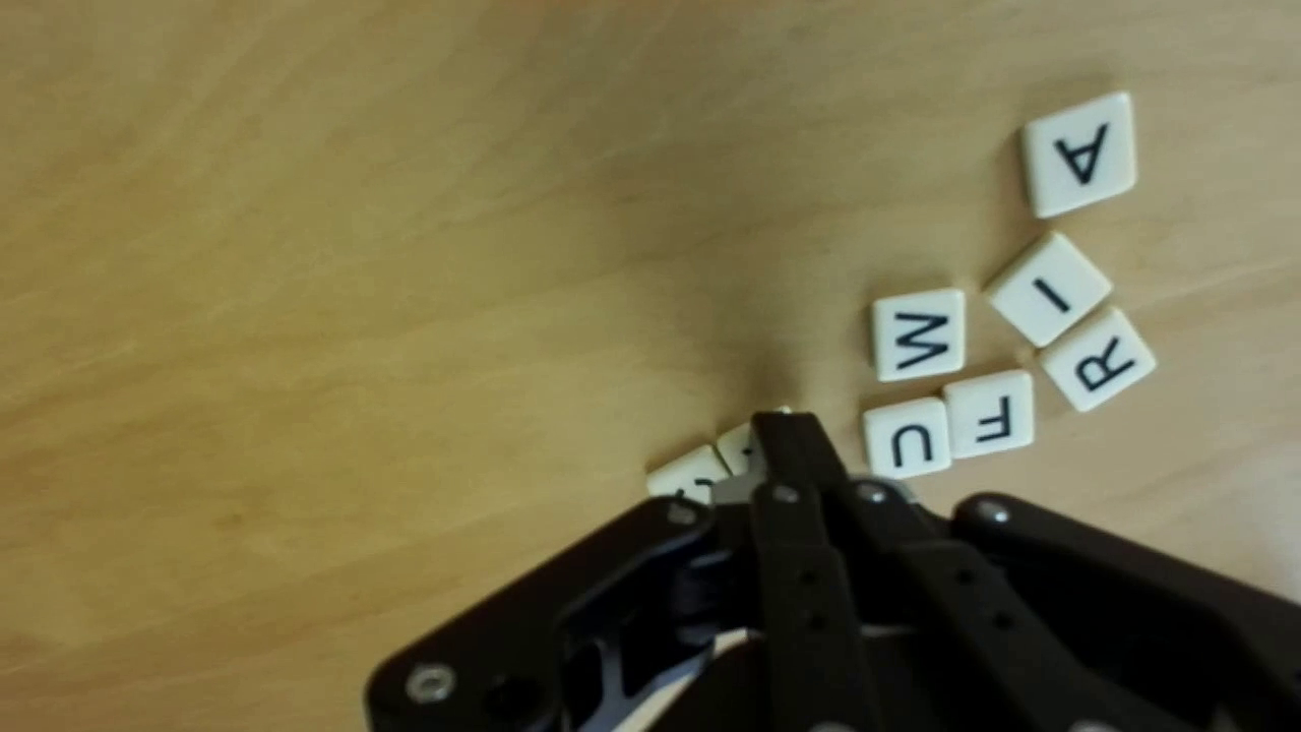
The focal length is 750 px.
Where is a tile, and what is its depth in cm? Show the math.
Position in the image: (1079, 155)
Endpoints: (1066, 109), (1098, 201)
Size in pixels = √((1098 - 1066)² + (201 - 109)²) = 97 px
Physical size ≈ 1.9 cm
Depth = focal length × physical size / size in pixels = 750 × 1.9 / 97 = 14.7 cm
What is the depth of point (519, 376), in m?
0.168
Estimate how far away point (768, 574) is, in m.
0.098
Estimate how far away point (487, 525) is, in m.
0.188
